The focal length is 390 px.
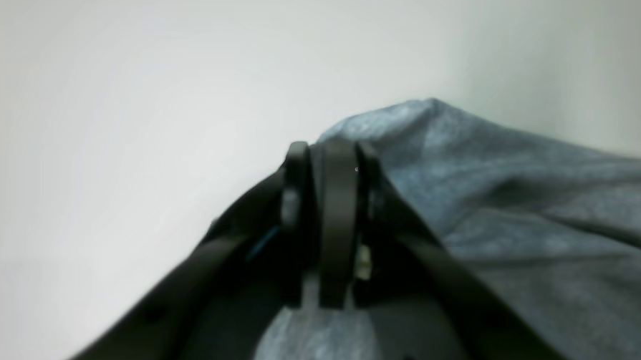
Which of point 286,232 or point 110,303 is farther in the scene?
point 110,303

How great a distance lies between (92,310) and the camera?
0.18 metres

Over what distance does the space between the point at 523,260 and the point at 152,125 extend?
0.609 ft

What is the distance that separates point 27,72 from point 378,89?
0.18 metres

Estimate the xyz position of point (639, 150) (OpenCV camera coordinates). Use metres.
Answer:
(0.170, -0.016, 0.200)

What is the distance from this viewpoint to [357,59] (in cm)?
20.6

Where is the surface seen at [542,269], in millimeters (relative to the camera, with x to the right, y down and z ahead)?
(97, 39, 165)

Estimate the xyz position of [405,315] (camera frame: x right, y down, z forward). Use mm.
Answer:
(18, 28, 80)

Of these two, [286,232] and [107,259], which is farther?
[107,259]

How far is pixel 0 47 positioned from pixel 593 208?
0.30 m

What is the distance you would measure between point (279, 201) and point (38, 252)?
0.15 m

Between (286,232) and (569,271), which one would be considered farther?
(569,271)

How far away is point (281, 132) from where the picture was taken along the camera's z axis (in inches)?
7.77

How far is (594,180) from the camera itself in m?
0.17

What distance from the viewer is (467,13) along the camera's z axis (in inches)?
8.36

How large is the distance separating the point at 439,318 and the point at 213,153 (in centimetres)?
15.3

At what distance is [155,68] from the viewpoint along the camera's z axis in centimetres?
20.2

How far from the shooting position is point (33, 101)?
0.20m

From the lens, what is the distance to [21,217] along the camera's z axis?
18.7cm

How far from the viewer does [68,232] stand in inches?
7.33
